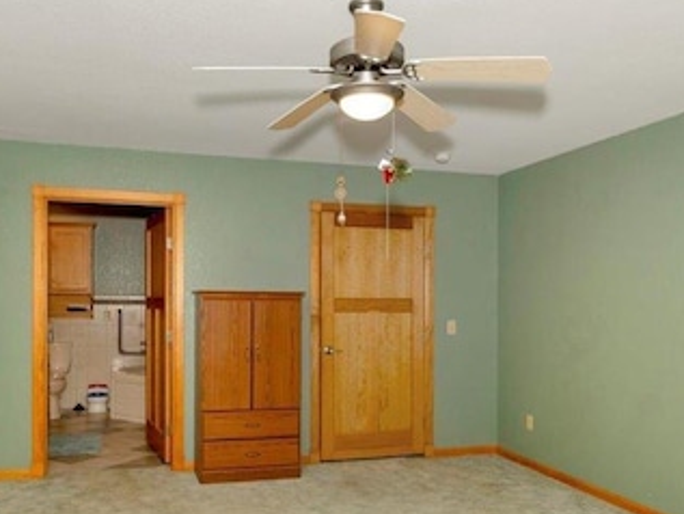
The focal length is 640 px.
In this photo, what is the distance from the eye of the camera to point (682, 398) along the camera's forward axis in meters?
3.99

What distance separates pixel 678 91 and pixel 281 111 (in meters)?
2.22

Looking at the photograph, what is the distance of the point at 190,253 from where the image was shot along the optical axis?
5.10 m

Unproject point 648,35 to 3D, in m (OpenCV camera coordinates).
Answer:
(1.31, -0.95, 2.98)

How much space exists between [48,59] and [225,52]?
879 millimetres

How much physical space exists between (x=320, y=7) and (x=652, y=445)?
3367 mm

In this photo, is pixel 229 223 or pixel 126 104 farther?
pixel 229 223

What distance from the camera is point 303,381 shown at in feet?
17.4

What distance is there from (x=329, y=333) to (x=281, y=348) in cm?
63

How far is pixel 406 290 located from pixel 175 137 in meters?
2.36

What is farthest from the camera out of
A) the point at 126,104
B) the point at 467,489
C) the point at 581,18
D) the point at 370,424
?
the point at 370,424

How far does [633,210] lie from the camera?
447 centimetres

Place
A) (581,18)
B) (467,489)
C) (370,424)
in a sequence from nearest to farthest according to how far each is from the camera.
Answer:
(581,18) < (467,489) < (370,424)

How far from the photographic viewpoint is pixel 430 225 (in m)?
5.74

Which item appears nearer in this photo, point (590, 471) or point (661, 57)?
point (661, 57)

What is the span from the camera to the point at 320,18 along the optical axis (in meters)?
2.70

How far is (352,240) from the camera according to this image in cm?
556

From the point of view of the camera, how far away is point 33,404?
460 centimetres

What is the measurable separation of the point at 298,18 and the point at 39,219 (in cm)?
296

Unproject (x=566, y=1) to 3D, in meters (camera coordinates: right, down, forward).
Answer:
(0.85, -0.97, 2.63)

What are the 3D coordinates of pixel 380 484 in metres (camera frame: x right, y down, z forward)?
(0.28, 1.70, 4.71)

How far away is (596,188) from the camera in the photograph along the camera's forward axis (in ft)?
15.8

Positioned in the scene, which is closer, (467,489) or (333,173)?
(467,489)
